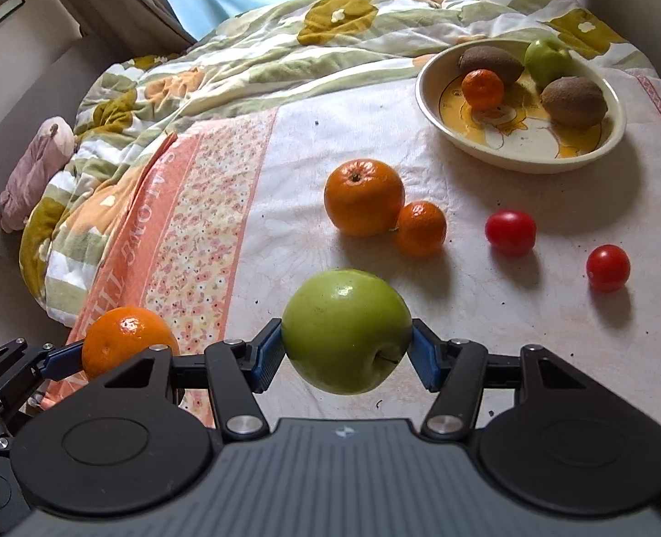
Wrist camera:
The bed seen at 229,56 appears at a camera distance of 91.5 cm.
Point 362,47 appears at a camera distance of 72.5 cm.
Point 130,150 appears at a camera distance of 86.5 cm.
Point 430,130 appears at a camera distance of 28.7 cm.
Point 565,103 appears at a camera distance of 21.1 cm.
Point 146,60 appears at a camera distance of 114.1 cm.
